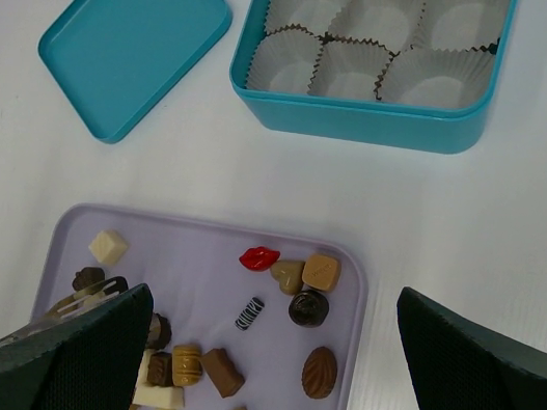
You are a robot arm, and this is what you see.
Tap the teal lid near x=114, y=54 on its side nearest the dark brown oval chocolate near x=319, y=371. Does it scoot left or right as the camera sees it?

Left.

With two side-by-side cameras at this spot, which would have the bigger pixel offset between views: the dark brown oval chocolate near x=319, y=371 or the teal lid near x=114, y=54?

The dark brown oval chocolate.

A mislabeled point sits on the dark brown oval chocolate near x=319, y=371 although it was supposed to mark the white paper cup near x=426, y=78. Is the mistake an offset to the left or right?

Left.

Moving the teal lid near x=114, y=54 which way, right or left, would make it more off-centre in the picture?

Left.

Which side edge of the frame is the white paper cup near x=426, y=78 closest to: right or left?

Right.

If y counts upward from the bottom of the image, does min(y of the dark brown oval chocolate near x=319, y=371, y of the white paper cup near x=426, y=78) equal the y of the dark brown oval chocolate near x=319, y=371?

Yes.

